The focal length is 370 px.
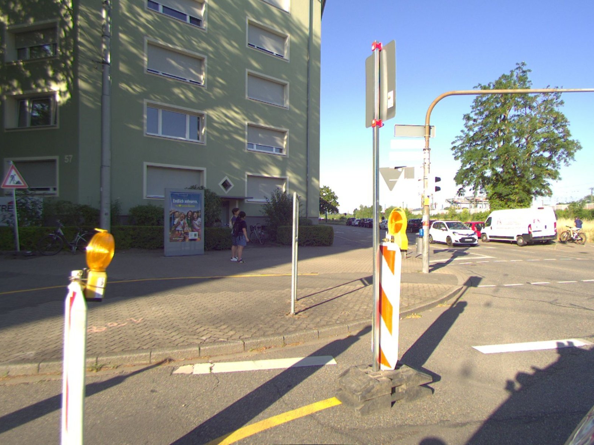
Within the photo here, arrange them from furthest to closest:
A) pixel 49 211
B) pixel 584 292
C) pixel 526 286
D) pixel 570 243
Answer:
pixel 570 243
pixel 49 211
pixel 526 286
pixel 584 292

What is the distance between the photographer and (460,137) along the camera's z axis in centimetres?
3861

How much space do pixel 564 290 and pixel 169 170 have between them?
56.1 feet

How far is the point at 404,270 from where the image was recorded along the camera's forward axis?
10.6 metres

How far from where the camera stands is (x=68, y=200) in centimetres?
1639

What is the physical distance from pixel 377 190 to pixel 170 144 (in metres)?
17.2

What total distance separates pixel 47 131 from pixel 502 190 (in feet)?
119

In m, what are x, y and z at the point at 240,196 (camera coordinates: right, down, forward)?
(-3.01, -1.33, 19.84)

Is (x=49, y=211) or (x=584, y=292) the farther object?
(x=49, y=211)

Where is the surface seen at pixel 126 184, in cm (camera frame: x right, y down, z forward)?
(-784, -168, 1742)

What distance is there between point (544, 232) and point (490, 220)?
470 cm

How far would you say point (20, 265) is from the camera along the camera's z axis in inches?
424

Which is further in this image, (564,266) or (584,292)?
(564,266)

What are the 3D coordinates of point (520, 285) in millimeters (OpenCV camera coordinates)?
(5245, 1422, 8425)

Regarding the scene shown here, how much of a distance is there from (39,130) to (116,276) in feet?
38.7

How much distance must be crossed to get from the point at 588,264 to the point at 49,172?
850 inches

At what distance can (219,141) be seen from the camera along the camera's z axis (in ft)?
66.5

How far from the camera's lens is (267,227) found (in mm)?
20180

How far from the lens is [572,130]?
1338 inches

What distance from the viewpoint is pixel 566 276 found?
9.39 meters

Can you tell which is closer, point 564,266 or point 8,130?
point 564,266

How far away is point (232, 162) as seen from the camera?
20.8m

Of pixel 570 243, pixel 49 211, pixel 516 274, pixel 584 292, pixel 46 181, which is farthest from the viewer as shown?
pixel 570 243
